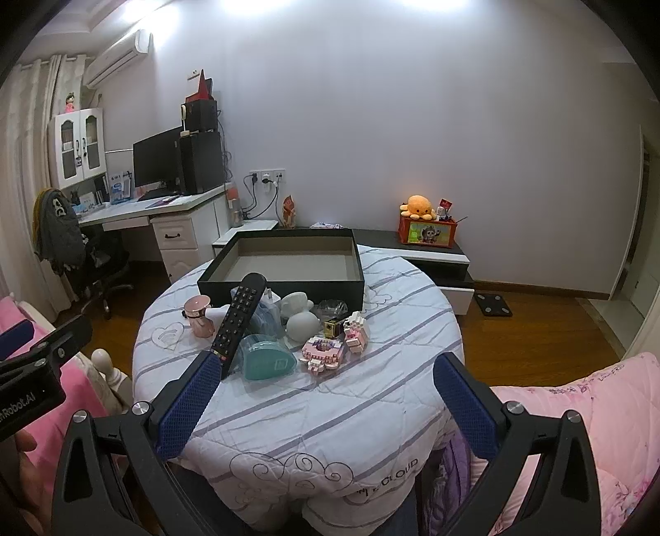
> Find the depth of the spot at 202,370. Report lengths in meters. Number only.
0.09
> How far does the camera sit from the spot at 214,210? Report lengths in meters. Number only.
1.38
> Say whether the spot at 467,354 sits closer to the lens than the spot at 195,432 does. Reply YES or NO.
NO
> Camera-to-spot at 403,232 range? Report lengths in meters. Number only.
1.42
